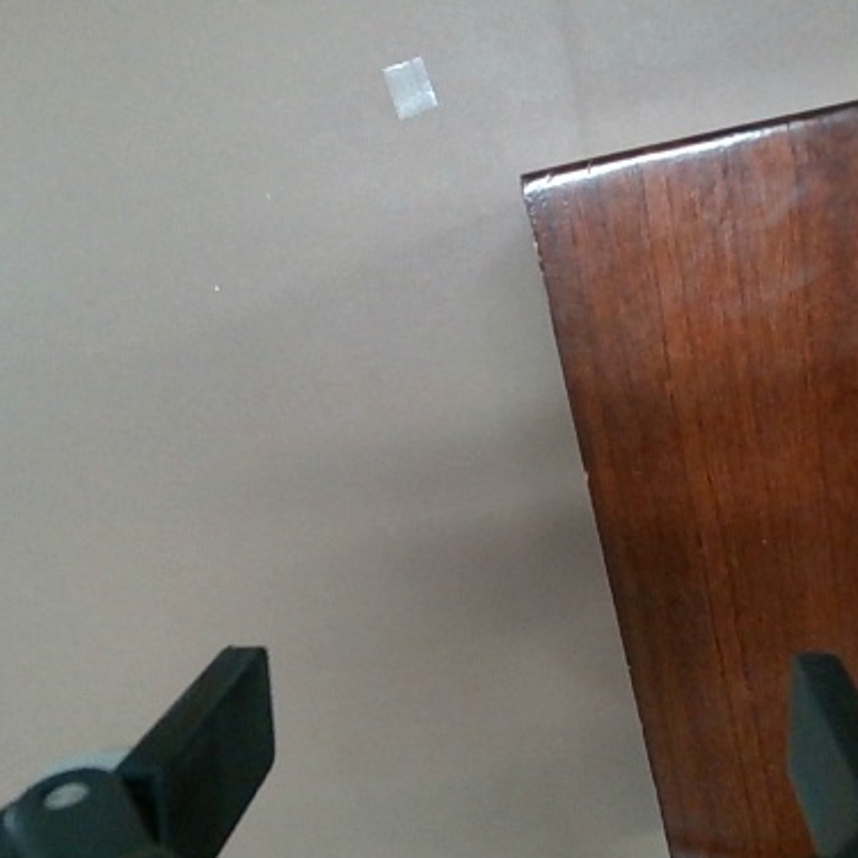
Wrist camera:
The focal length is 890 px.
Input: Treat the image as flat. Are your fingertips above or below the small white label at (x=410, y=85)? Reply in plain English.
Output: In the image, the fingertips are below the small white label at (x=410, y=85).
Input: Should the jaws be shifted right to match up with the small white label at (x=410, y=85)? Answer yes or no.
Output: no
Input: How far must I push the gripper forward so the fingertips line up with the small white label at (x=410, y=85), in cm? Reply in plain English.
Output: About 36.8cm, forward only.
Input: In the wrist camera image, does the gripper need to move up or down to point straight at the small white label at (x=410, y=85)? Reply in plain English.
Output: Nudge it up.
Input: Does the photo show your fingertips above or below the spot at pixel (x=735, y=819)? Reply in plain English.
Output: In the photo, the fingertips are above the spot at pixel (x=735, y=819).
